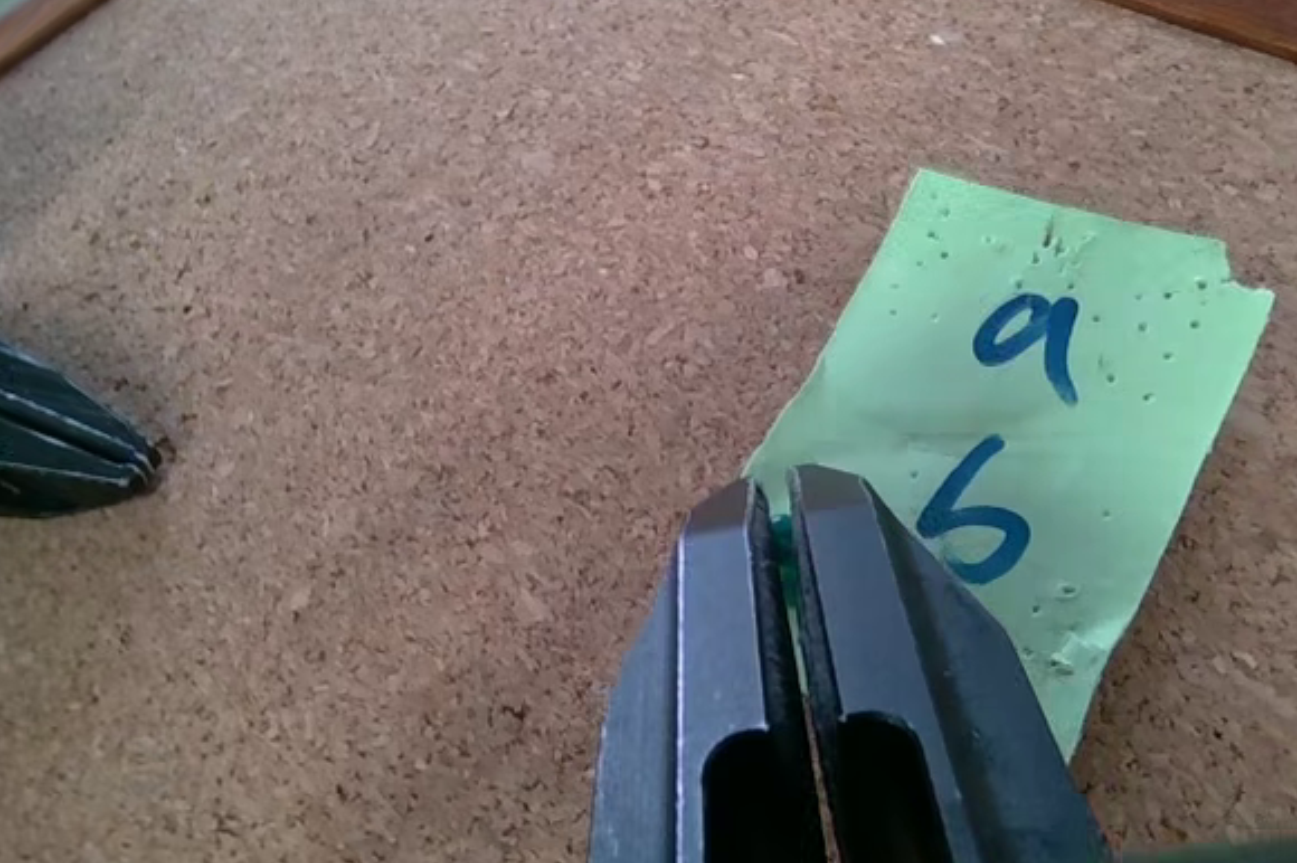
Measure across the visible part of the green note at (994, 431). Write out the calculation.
Physical span: about 5.4 cm
Edges: (821, 353), (1179, 516)
Span in pixels = sqrt((1179 - 821)^2 + (516 - 353)^2) = 393 px
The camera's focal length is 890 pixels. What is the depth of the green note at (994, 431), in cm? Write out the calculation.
Depth = focal length * physical span / span in pixels = 890 * 5.4 / 393 = 12.2 cm
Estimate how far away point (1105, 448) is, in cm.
12.0
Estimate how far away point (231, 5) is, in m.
0.20
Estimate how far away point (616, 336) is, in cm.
14.1
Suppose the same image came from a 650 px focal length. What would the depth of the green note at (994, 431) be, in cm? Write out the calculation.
Depth = focal length * physical span / span in pixels = 650 * 5.4 / 393 = 8.9 cm
